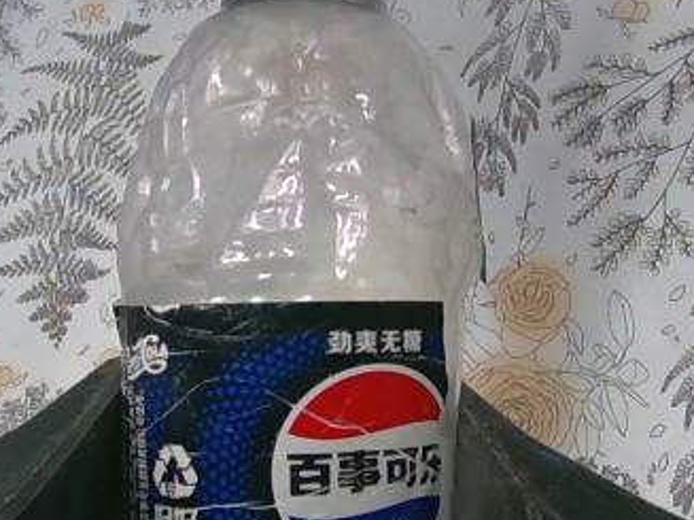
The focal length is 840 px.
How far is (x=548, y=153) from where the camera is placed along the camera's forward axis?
0.318 metres

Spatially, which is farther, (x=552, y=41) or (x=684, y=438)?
(x=552, y=41)

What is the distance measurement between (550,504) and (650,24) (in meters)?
0.279

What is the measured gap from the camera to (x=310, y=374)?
0.324 feet

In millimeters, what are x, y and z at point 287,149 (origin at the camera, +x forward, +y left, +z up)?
(105, 8, 14)

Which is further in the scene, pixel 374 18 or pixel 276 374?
pixel 374 18

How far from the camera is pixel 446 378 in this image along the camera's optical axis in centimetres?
11.0

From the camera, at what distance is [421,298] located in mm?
105

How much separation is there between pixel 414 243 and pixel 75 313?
0.278m

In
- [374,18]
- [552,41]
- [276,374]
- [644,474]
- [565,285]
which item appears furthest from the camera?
[552,41]

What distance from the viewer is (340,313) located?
0.100m

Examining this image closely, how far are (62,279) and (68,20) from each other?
135 mm

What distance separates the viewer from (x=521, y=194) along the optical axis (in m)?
0.316

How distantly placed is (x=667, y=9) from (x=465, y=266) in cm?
25.2

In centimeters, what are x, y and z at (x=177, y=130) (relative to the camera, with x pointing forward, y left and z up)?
(11.1, 2.3, 1.7)

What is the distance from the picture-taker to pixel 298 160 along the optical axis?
10.4 cm

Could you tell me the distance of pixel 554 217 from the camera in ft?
1.017

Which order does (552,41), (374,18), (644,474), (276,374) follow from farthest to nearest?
(552,41) > (644,474) > (374,18) > (276,374)

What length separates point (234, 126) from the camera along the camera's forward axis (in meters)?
0.107

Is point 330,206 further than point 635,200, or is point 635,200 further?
point 635,200

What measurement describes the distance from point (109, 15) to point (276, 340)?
343mm

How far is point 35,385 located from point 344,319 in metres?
0.284

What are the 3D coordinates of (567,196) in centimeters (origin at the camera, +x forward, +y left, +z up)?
(31.1, -8.0, 2.3)
